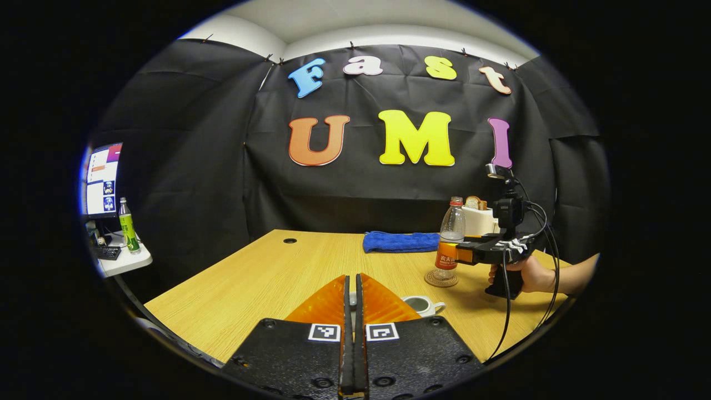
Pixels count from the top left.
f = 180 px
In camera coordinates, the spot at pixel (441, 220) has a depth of 72 cm.
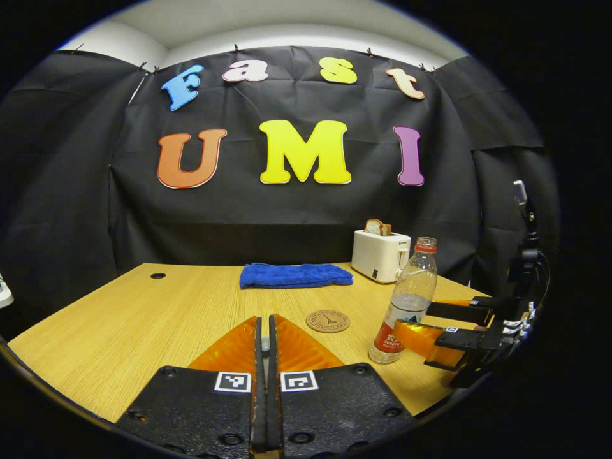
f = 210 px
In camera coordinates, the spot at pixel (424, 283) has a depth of 21 cm.
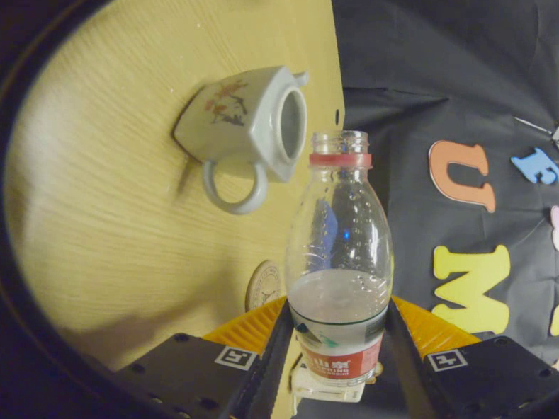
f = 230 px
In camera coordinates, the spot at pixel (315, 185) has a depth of 11 cm.
